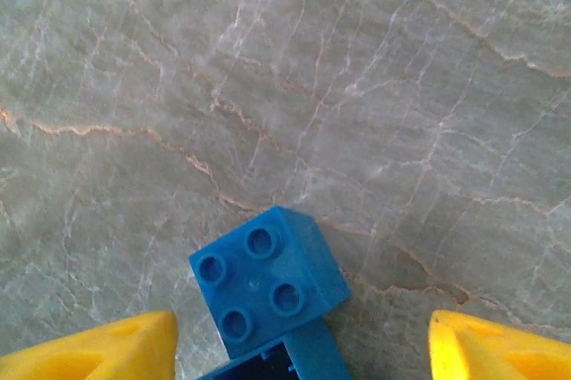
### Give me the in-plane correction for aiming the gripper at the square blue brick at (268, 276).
0.9 centimetres left and 0.4 centimetres up.

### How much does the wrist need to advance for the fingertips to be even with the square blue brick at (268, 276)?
The square blue brick at (268, 276): 1.5 centimetres.

